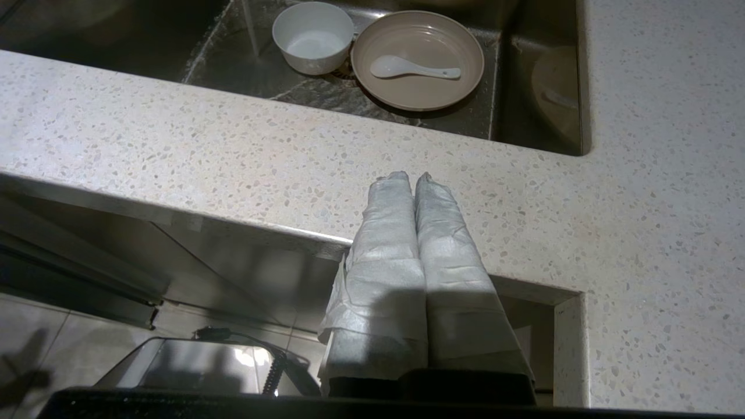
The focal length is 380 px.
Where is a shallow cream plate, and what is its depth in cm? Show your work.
Position in the image: (422, 36)
Opposite edges: (351, 61), (483, 61)
Size in pixels = 483 - 351 = 132 px
Actual size ≈ 18.3 cm
Distance = focal length * actual size / size in pixels = 380 * 18.3 / 132 = 52.7 cm
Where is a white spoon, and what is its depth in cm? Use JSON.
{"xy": [389, 66], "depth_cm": 53.1}
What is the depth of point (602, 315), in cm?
19.0
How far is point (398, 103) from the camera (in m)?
0.491
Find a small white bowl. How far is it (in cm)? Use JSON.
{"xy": [314, 27], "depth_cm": 55.5}
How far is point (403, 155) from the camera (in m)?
0.225
